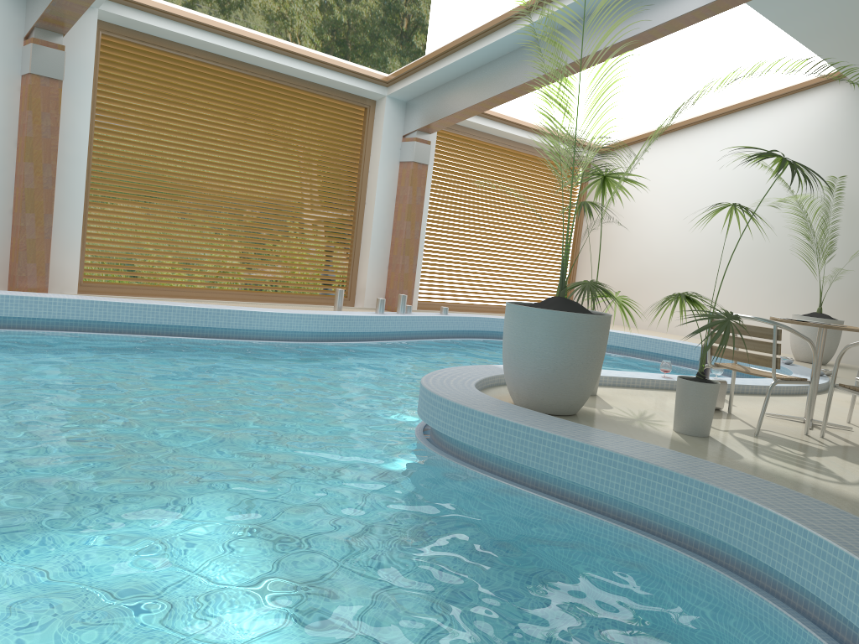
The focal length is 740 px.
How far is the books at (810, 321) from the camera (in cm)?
527.3
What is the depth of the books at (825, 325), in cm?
519.7
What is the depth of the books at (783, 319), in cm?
535.8
